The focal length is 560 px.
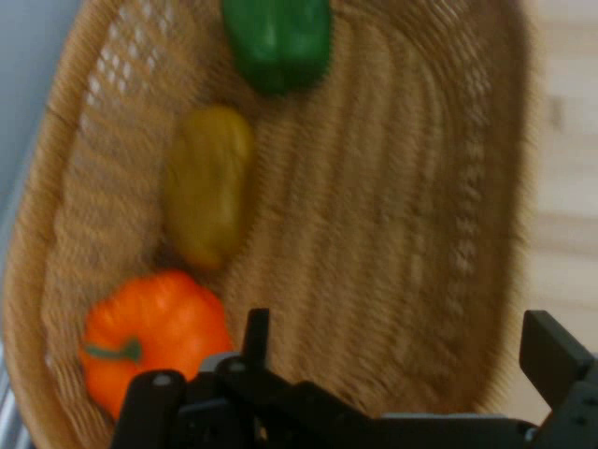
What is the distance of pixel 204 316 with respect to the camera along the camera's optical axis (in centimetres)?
31.0

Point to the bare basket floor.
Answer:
(420, 187)

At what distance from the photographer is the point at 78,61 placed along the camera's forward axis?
326 millimetres

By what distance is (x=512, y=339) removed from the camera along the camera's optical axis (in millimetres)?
248

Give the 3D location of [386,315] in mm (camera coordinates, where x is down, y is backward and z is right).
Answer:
(53, -323, 50)

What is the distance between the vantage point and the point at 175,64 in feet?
1.216

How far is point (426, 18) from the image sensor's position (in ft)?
1.140

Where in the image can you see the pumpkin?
[154, 338]

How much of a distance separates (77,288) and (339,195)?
0.535ft

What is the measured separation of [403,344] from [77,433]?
0.181m

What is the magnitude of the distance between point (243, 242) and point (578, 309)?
0.612 ft

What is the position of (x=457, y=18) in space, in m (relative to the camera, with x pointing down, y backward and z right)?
(-0.119, -0.330, 0.091)

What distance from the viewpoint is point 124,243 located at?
35.1 centimetres

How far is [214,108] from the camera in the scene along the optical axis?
0.322m

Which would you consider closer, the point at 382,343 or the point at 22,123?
the point at 382,343

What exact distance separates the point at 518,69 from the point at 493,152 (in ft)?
0.137

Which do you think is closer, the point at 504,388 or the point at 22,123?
the point at 504,388

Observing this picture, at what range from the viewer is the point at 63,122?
1.052ft

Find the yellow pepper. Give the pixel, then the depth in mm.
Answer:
[207,187], 303 mm

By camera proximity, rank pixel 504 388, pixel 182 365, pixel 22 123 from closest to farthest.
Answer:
pixel 504 388, pixel 182 365, pixel 22 123
